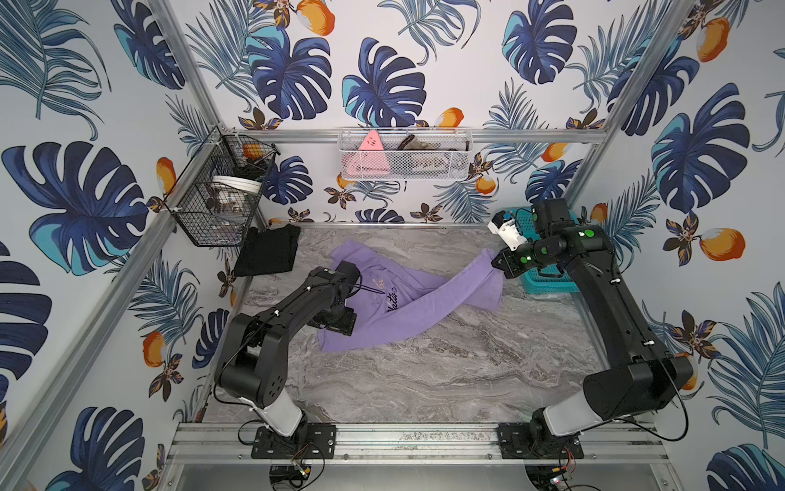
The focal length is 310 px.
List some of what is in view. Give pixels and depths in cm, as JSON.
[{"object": "black wire basket", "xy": [214, 203], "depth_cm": 94.5}, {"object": "folded black t-shirt", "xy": [269, 251], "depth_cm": 109.6}, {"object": "white bowl in basket", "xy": [243, 185], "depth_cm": 81.3}, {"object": "aluminium frame bar", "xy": [412, 136], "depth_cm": 91.6}, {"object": "pink triangular item", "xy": [371, 160], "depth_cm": 88.3}]
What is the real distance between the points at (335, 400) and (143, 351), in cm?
45.9
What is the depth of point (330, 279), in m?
0.646
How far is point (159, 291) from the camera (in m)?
0.721
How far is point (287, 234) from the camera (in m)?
1.168
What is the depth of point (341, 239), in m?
1.189
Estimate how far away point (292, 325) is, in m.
0.511
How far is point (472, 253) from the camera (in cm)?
116.1
